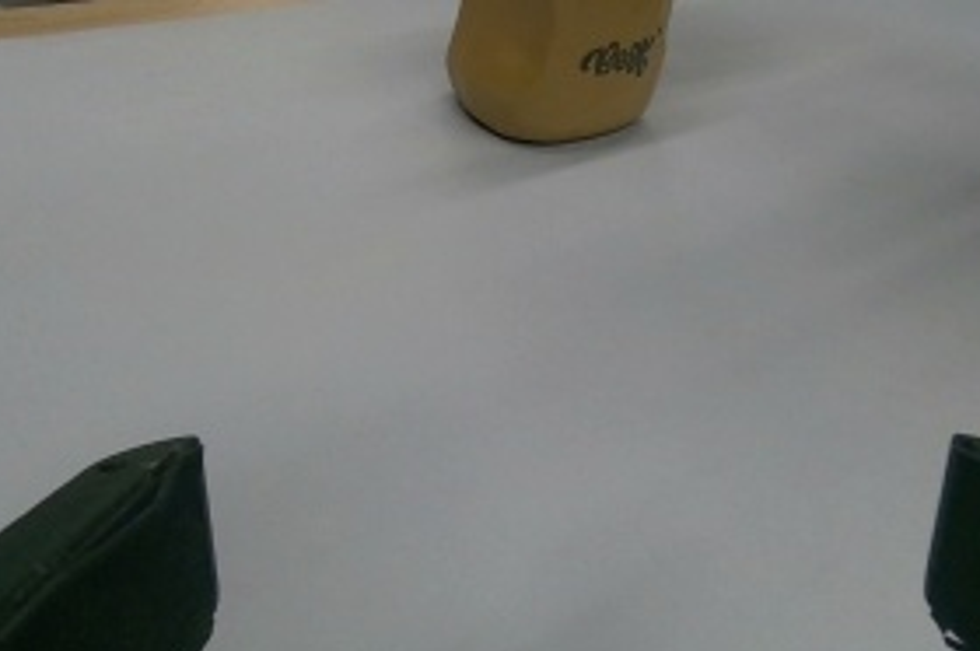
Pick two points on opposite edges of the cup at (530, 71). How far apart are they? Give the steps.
Actual span ≈ 8.1 cm
Edges: (449, 71), (659, 71)
Span in the image = 659 - 449 = 210 px
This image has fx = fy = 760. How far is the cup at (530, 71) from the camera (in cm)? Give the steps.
Depth = focal length · actual span / span in the image = 760 · 8.1 / 210 = 29.3 cm
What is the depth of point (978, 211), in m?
0.296
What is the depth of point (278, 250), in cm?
22.9
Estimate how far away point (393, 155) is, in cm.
27.7
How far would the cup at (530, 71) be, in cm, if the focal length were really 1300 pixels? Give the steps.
Depth = focal length · actual span / span in the image = 1300 · 8.1 / 210 = 50.1 cm
